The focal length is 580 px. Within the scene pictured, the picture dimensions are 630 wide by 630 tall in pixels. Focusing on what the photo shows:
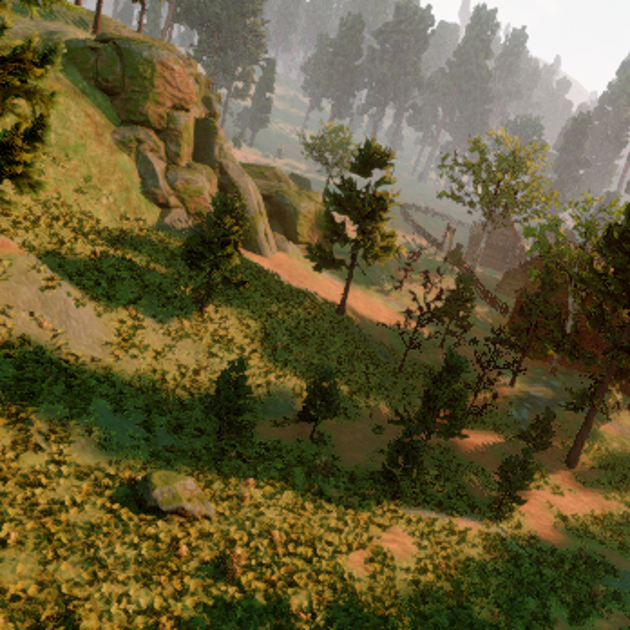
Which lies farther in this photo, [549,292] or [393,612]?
[549,292]

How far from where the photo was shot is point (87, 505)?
16.5 metres

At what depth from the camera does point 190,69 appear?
54038 millimetres

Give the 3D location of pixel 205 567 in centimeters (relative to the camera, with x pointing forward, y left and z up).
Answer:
(1575, 279, -672)

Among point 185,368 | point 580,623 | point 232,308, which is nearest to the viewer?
point 580,623

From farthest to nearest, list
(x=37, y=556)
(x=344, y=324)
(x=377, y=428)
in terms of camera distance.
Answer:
1. (x=344, y=324)
2. (x=377, y=428)
3. (x=37, y=556)

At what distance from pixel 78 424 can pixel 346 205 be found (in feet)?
75.0

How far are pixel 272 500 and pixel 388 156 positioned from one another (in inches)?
899

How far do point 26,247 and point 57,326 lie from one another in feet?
17.1

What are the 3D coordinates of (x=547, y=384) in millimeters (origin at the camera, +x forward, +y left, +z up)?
(41495, -17689, -5300)

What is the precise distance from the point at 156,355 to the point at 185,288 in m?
6.31

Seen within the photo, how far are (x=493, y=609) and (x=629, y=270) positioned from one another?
17.9 m

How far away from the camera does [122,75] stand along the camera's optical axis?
39.3 meters

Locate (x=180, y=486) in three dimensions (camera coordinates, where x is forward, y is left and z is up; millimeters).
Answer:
(17627, 3808, -5046)

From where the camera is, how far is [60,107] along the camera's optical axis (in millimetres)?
15641

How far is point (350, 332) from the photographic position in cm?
3779

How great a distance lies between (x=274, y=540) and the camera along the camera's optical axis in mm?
17785

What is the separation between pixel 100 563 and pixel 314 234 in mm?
41520

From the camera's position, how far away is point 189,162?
42115 mm

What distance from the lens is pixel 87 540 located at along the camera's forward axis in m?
15.2

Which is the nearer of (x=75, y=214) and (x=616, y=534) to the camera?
(x=616, y=534)

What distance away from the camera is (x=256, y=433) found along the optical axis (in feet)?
84.8

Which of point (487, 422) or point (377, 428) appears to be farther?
point (487, 422)
